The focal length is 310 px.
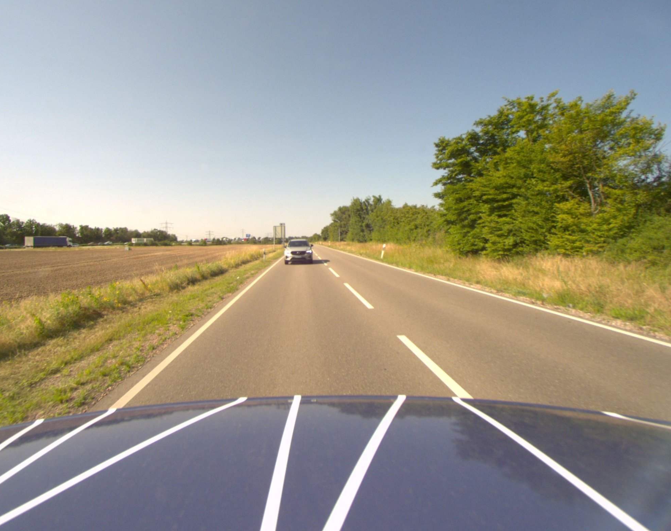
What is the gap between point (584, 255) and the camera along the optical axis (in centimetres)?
1080

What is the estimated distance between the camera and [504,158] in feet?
43.9

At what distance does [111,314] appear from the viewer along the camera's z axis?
6826 mm

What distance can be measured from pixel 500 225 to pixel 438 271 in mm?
3181

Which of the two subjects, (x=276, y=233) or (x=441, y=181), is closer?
(x=441, y=181)

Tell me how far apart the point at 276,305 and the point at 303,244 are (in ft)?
45.1

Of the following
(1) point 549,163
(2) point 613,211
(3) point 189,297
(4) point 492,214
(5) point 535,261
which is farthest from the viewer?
(4) point 492,214

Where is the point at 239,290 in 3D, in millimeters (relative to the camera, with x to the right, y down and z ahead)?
(-3480, 862, 10696)

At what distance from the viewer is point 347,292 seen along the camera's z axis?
985 cm

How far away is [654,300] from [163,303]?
11.6 meters

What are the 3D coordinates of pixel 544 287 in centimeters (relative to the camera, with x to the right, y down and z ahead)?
(561, 54, 932)

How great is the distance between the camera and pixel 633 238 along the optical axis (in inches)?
397

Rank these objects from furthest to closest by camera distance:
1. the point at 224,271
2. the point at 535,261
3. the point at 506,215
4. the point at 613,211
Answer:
1. the point at 224,271
2. the point at 506,215
3. the point at 535,261
4. the point at 613,211

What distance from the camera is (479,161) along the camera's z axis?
17.1m

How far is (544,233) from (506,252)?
1.86m

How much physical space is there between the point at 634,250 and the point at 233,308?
10837 mm

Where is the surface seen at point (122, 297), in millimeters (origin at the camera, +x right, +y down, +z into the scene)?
(-6370, 978, 8548)

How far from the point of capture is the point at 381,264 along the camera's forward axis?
1922cm

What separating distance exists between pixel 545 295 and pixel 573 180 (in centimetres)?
504

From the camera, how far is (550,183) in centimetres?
1164

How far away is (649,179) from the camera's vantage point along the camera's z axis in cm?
1060

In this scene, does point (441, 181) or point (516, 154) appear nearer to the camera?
point (516, 154)

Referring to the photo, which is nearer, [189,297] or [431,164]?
[189,297]
